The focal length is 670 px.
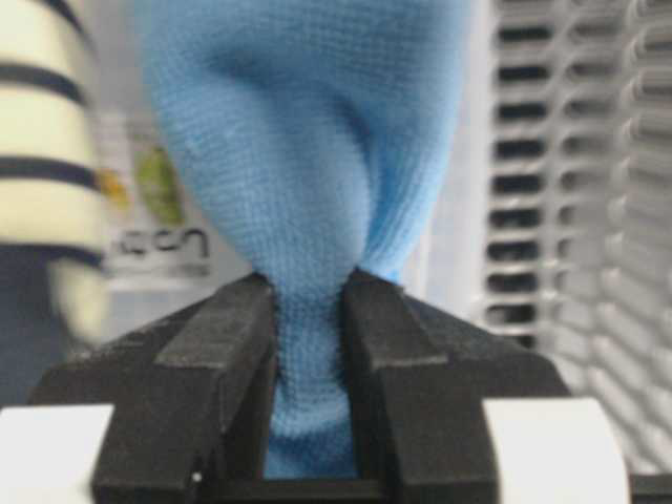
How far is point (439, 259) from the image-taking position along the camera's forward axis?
0.208 metres

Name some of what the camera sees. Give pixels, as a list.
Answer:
- clear printed packet (158,235)
